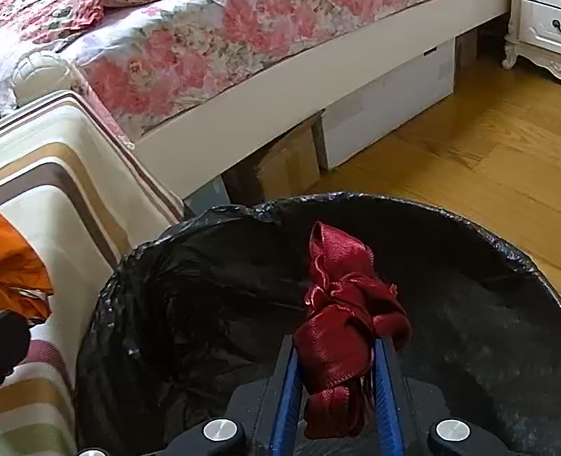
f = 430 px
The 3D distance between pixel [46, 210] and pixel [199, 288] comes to 0.11 metres.
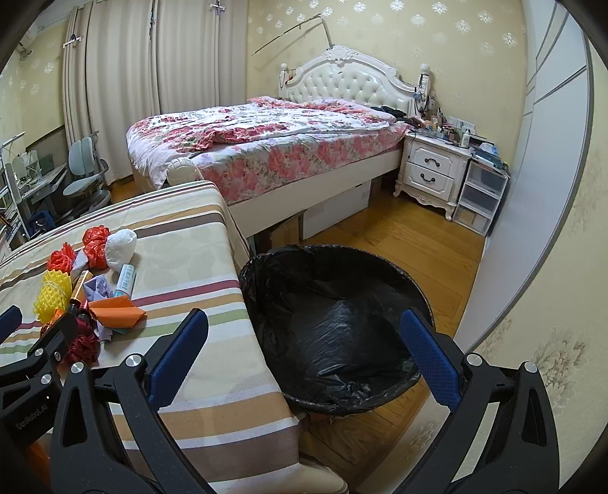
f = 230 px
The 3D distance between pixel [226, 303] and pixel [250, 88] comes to 3.62 metres.
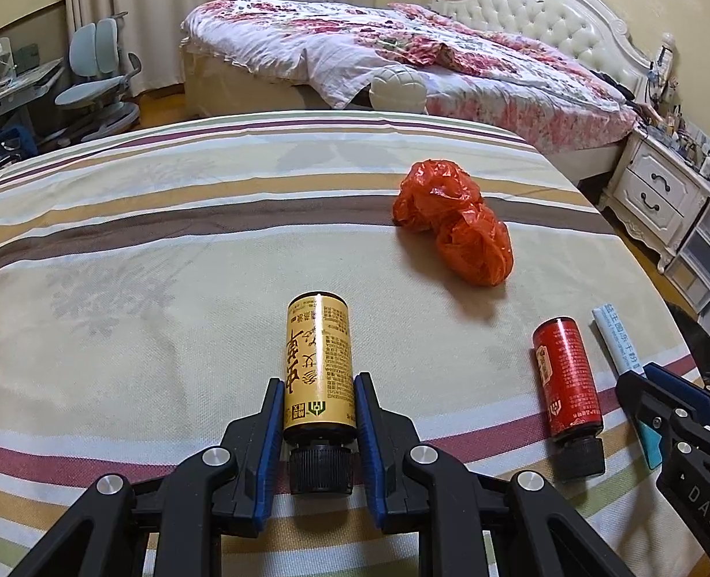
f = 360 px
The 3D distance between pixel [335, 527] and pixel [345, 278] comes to 0.11 metres.
